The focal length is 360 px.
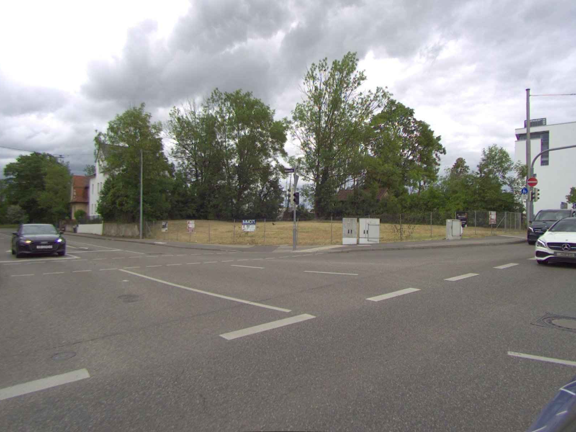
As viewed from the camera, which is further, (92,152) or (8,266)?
(92,152)

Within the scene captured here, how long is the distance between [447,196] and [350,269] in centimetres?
2940

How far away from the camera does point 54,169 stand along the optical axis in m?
69.6

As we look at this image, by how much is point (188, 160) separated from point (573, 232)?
42.1 m

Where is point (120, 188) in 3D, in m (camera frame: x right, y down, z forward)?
(-18.15, -2.82, 38.36)

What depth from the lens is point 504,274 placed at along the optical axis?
29.1 feet

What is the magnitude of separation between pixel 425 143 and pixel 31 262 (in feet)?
162

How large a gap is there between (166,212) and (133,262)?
2521 centimetres

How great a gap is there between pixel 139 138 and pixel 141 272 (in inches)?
1196

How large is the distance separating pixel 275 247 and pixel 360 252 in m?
5.21

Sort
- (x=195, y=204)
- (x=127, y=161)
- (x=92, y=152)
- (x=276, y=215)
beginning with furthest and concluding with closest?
(x=276, y=215)
(x=195, y=204)
(x=92, y=152)
(x=127, y=161)

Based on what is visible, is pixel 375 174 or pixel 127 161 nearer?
pixel 127 161

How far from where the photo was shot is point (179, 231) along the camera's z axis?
33.1 meters

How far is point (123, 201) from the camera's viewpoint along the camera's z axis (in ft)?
116

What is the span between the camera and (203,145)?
37488 millimetres

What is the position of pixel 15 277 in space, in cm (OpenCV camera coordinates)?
(-648, 141, 844)

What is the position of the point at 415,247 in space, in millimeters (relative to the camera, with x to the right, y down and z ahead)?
(6024, 1442, 17014)

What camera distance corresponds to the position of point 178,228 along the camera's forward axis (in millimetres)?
34257

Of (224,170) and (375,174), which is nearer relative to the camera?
(375,174)

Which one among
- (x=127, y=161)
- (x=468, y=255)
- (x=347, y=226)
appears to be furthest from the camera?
(x=127, y=161)

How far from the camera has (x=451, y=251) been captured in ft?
47.4

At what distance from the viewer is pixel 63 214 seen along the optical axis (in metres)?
68.0

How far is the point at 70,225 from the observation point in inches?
2361
